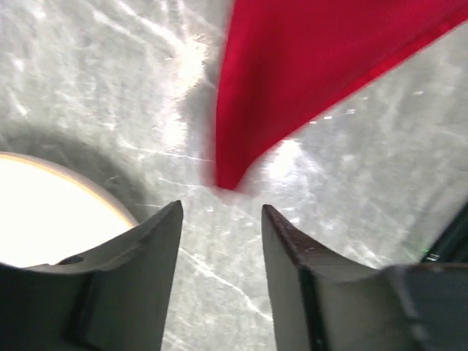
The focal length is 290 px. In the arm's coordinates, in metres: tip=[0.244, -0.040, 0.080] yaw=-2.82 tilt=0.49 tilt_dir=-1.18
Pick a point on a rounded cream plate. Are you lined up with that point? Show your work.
Rounded cream plate: at (43, 212)
Where the gripper would land: (229, 164)
Error right in the image ≈ -0.140 m
Error up in the image ≈ -0.034 m
Image right, in the arm's axes = (cos(yaw), sin(yaw)) = (cos(-2.82), sin(-2.82)) = (-0.949, -0.316)
Image up, in the arm's axes = (-sin(yaw), cos(yaw)) = (0.316, -0.949)
Move = error right · image right + error up · image up = -0.140 · (-0.949, -0.316) + (-0.034) · (0.316, -0.949) = (0.122, 0.077) m
Goal = tip + move = (0.244, -0.040) + (0.122, 0.077) = (0.366, 0.037) m
Distance to move = √(0.122² + 0.077²) = 0.144 m
Lined up (within 0.02 m)? 0.144 ≥ 0.02, so no
